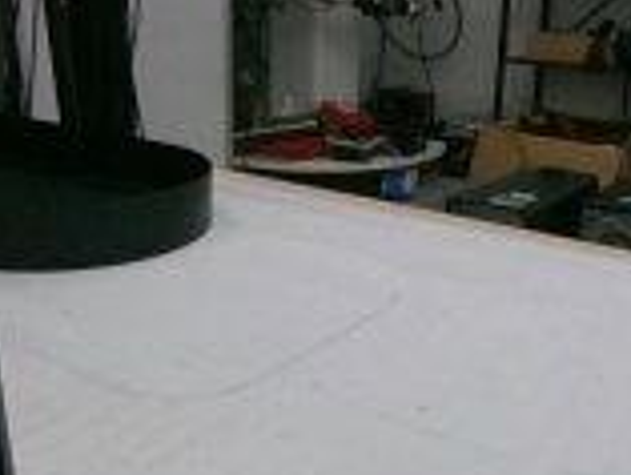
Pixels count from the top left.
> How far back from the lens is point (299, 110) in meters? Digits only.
3.26
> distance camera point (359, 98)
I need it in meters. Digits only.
3.51
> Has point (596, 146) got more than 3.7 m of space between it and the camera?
No
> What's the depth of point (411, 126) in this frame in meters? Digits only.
3.36
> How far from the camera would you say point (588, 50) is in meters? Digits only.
3.02
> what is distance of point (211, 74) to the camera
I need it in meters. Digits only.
2.46
